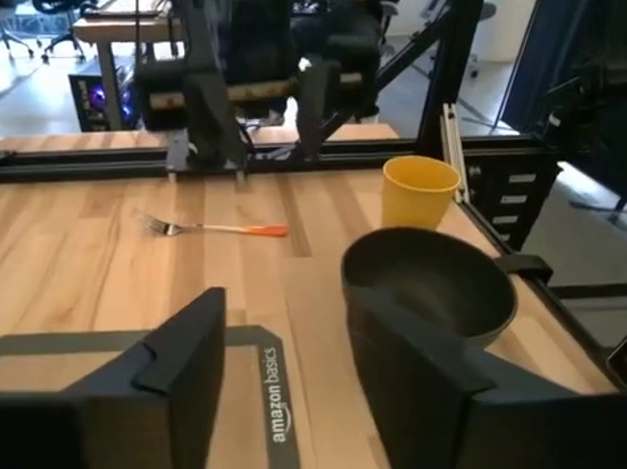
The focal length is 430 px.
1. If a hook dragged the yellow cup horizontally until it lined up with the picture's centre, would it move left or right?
left
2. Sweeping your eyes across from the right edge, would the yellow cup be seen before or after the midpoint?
before
